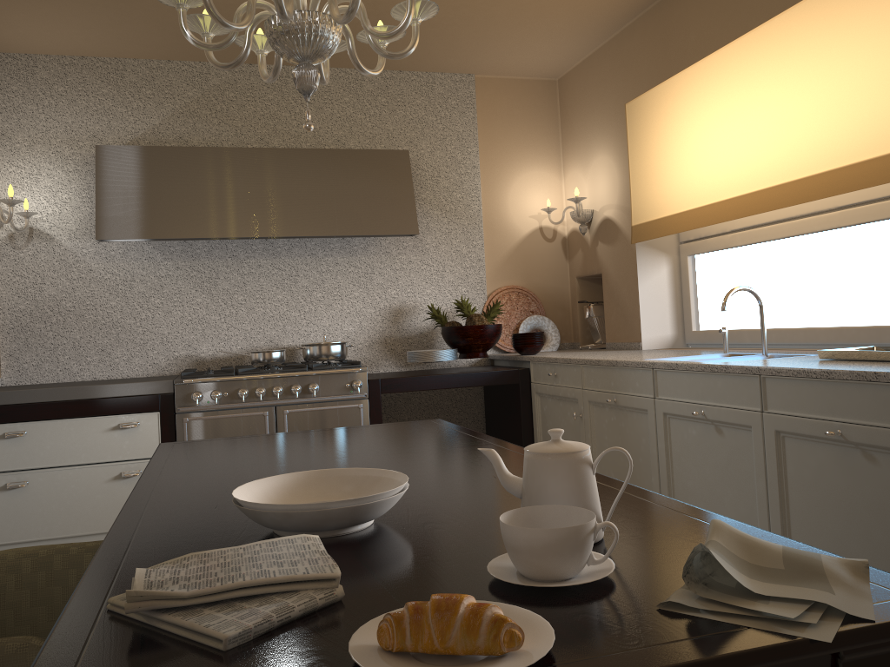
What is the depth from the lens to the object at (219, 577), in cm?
92.7
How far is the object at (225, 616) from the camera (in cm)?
89.1
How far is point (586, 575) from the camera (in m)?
0.930
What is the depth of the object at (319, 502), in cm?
125.0
